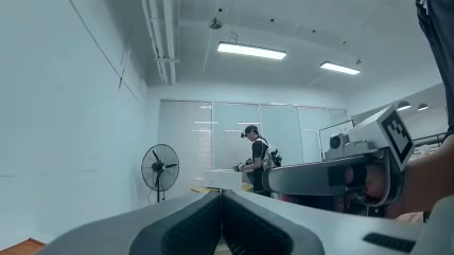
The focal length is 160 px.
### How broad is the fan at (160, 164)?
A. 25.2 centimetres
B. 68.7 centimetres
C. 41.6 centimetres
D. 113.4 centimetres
B

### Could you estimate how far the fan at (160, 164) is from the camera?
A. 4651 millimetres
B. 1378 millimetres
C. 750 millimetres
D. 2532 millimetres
D

